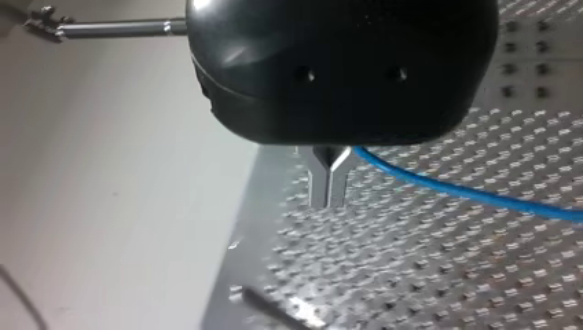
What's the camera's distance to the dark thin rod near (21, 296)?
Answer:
484 millimetres.
